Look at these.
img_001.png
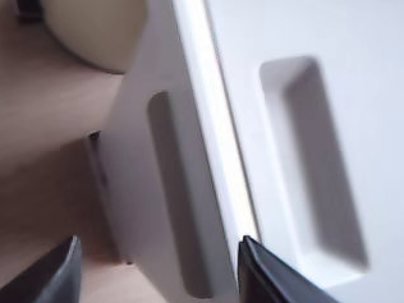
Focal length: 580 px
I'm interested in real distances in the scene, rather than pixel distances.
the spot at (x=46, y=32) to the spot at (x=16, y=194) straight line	26.0 cm
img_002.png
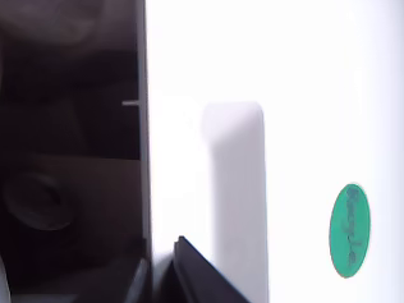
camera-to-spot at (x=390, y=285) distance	25.2 cm
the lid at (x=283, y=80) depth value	19.6 cm
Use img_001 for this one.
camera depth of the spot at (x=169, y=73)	26.4 cm
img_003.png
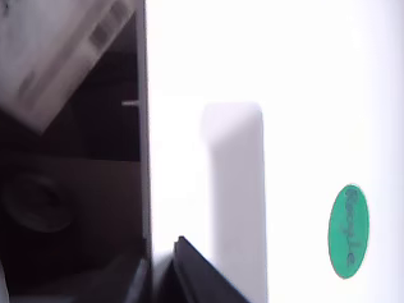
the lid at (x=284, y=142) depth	20.6 cm
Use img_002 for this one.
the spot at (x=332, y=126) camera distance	22.0 cm
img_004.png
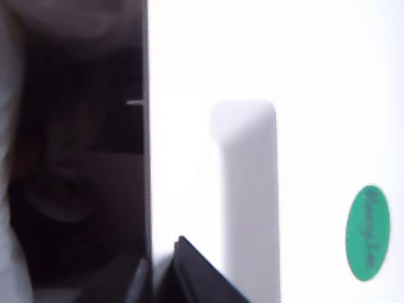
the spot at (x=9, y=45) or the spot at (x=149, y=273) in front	The spot at (x=149, y=273)
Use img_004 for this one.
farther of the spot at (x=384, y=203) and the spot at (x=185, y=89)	The spot at (x=384, y=203)
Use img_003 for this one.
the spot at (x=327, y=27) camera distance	21.8 cm
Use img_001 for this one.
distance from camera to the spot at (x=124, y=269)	91.5 cm
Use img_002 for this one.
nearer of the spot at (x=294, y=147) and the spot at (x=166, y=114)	The spot at (x=166, y=114)
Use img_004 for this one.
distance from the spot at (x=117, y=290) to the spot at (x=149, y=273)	1.4 cm
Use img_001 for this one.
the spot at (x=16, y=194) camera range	86.5 cm
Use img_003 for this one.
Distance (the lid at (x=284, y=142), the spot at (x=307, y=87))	2.3 cm
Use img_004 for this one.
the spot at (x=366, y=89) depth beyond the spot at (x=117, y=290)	12.1 cm
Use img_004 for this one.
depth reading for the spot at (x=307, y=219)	19.8 cm
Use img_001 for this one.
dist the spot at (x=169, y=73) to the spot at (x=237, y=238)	8.1 cm
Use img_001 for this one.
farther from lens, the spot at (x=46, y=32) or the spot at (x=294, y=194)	The spot at (x=46, y=32)
